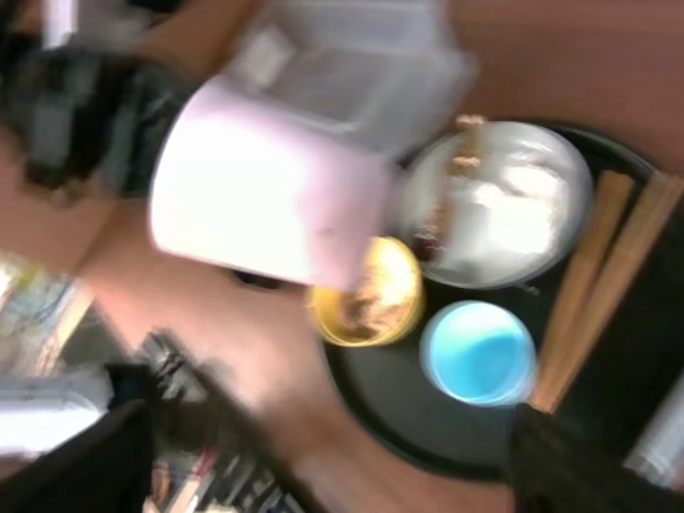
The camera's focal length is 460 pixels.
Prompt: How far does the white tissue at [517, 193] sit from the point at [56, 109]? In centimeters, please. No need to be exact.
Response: Approximately 38 centimeters.

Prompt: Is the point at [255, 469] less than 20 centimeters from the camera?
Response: No.

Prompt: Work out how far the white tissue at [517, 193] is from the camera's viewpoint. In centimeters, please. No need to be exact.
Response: Approximately 44 centimeters.

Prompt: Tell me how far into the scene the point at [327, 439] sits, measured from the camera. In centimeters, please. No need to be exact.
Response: Approximately 49 centimeters.

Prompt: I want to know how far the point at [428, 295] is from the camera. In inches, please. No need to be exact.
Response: Approximately 19 inches.

